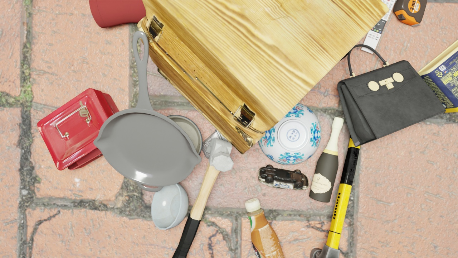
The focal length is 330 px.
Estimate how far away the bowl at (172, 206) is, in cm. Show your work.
Opposite edges: (169, 185), (169, 229)
Physical span ≈ 9.6 cm
Apparent span = 229 − 185 = 44 px
Depth = focal length × physical span ÷ apparent span = 330 × 9.6 ÷ 44 = 72.0 cm
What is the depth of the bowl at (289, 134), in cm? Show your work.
Opposite edges: (268, 158), (316, 116)
Physical span ≈ 13.6 cm
Apparent span = √((316 − 268)² + (158 − 116)²) = 64 px
Depth = focal length × physical span ÷ apparent span = 330 × 13.6 ÷ 64 = 70.1 cm
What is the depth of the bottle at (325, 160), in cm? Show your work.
Opposite edges: (338, 117), (318, 201)
Physical span ≈ 18.8 cm
Apparent span = √((338 − 318)² + (201 − 117)²) = 86 px
Depth = focal length × physical span ÷ apparent span = 330 × 18.8 ÷ 86 = 72.1 cm
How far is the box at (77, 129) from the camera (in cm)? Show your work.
Opposite edges: (48, 149), (117, 108)
Physical span ≈ 17.9 cm
Apparent span = √((117 − 48)² + (149 − 108)²) = 80 px
Depth = focal length × physical span ÷ apparent span = 330 × 17.9 ÷ 80 = 73.8 cm
